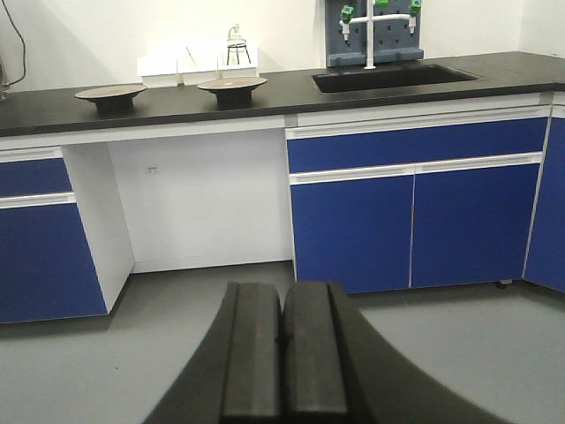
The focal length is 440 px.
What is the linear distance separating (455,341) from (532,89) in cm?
79.6

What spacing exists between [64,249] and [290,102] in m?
0.872

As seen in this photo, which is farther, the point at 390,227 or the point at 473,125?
the point at 390,227

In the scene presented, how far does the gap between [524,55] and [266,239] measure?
131.5 cm

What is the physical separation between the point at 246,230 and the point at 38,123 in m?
0.865

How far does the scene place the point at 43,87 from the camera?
1955 mm

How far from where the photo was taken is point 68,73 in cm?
193.8

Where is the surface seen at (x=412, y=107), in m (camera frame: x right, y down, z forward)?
(0.382, -0.270, 1.294)

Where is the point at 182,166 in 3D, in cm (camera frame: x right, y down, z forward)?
(-39.5, -12.8, 172.5)

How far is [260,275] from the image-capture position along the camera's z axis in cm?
184.7

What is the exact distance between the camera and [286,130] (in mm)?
1312

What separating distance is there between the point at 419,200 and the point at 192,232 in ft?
3.062

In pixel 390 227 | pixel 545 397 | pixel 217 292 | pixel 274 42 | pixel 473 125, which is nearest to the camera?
pixel 545 397

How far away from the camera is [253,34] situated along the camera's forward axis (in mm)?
1896

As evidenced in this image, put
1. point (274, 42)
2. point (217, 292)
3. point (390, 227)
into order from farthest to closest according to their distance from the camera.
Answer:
point (274, 42) → point (217, 292) → point (390, 227)

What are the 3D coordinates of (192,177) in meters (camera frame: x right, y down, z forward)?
(-0.357, -0.084, 1.745)

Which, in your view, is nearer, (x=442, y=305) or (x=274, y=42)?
(x=442, y=305)

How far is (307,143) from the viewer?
1.332 m

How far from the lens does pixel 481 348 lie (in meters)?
1.356

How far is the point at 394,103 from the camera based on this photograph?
1273mm

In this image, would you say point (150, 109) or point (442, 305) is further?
point (442, 305)

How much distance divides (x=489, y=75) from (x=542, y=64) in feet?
0.923

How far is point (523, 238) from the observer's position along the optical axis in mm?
1493
